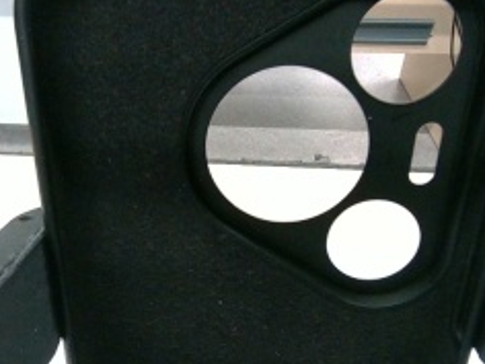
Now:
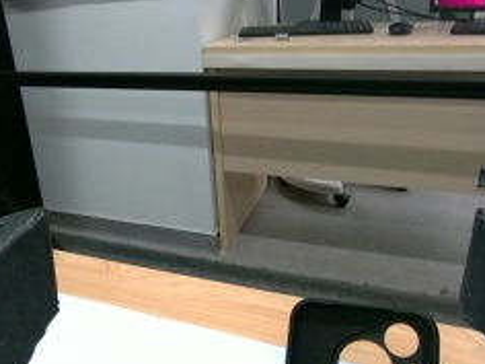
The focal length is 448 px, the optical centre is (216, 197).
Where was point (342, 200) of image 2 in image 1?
hidden
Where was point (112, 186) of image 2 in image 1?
out of view
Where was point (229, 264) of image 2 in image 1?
hidden
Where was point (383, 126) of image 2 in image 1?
out of view
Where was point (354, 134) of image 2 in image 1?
out of view
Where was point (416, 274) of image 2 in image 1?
[290, 143]
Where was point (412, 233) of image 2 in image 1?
[283, 103]
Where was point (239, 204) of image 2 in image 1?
hidden
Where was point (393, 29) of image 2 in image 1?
out of view
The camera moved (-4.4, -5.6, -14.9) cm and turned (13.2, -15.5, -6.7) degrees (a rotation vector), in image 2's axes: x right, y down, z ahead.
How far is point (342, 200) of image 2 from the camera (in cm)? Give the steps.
Same point in image 1: hidden, so can't triangulate
Estimated depth: about 194.8 cm
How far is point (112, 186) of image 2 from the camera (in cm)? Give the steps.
Same point in image 1: out of view, so can't triangulate
Estimated depth: about 173.4 cm
